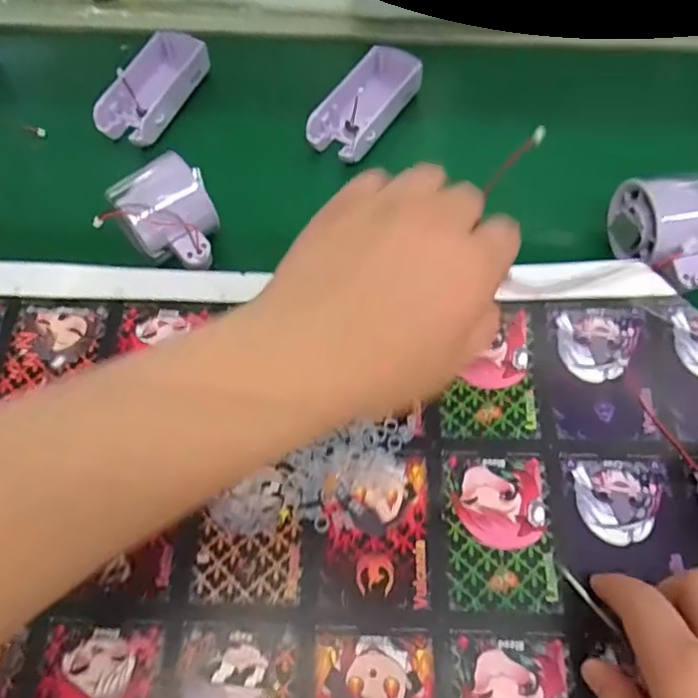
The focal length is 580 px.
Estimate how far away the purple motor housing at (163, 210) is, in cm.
39.2
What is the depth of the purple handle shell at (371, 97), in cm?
46.6
